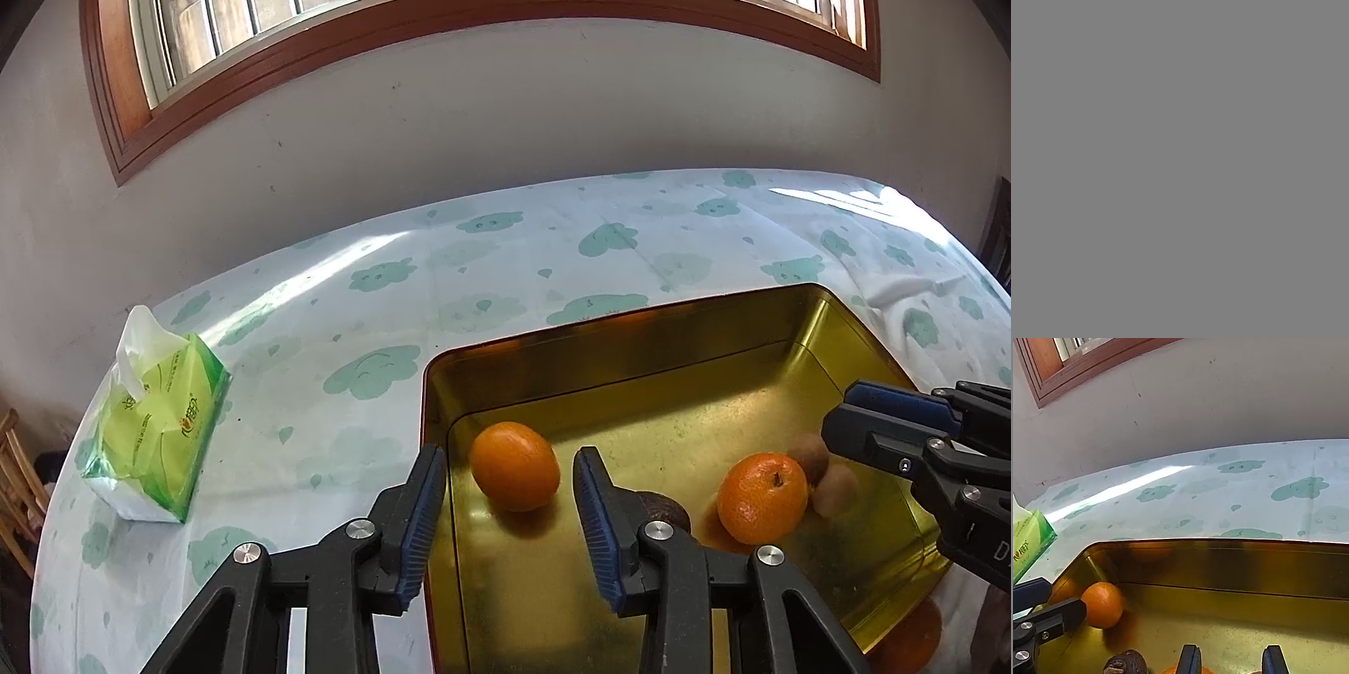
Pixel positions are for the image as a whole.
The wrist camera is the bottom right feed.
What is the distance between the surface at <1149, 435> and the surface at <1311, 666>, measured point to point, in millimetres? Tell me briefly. About 654 millimeters apart.
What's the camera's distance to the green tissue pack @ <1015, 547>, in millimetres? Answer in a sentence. Its depth is about 374 millimeters.
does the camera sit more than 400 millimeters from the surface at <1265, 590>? No
